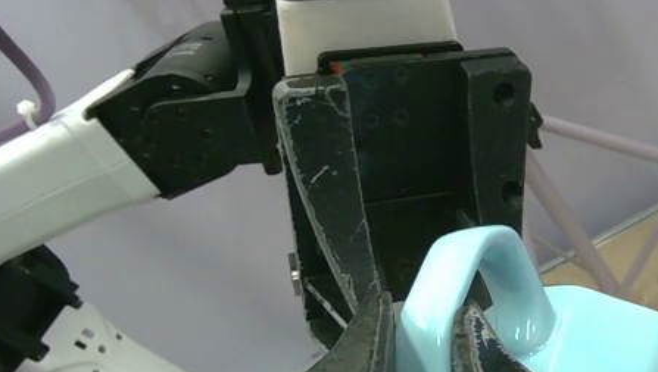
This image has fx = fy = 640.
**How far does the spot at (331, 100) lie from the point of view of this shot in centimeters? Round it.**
19

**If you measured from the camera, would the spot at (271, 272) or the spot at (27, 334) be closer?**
spot at (27, 334)

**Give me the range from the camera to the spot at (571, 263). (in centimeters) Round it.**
70

